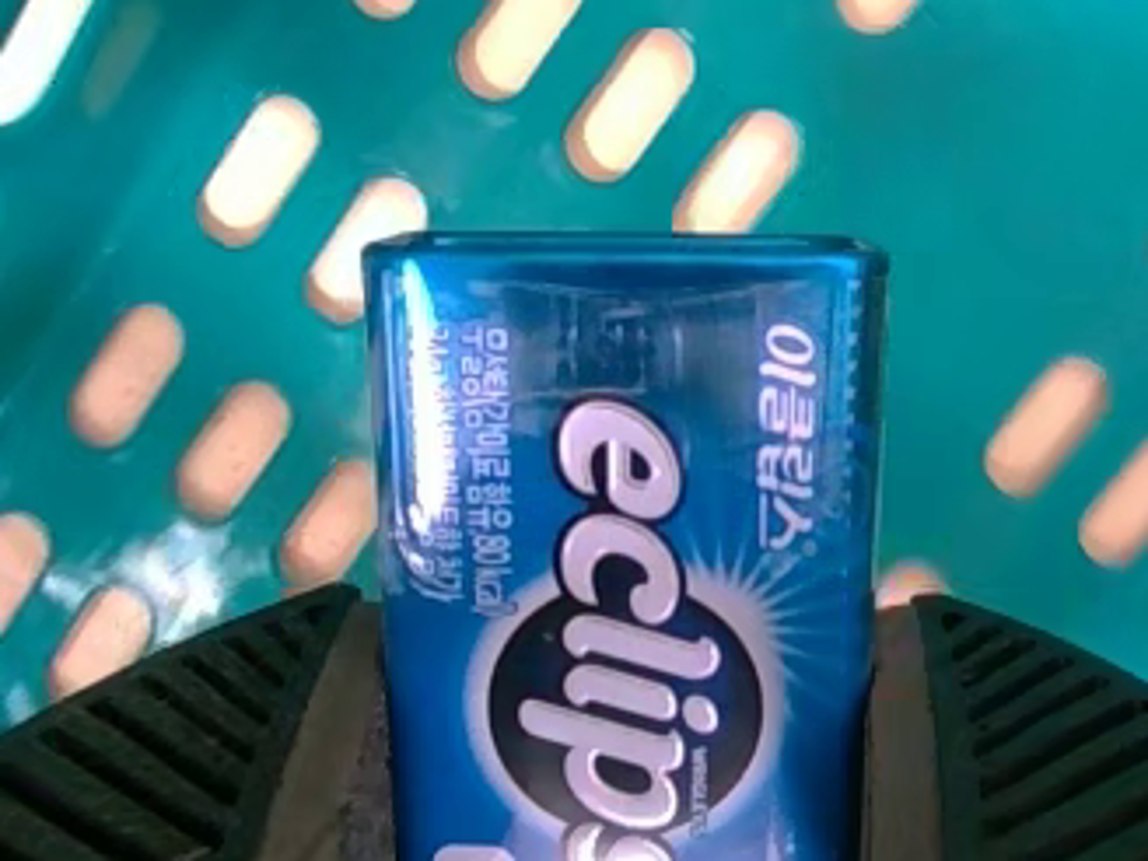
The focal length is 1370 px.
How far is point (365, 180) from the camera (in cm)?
18.9
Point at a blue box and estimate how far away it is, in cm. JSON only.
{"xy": [624, 425], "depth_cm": 10.4}
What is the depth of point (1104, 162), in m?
0.191
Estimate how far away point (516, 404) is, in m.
0.104
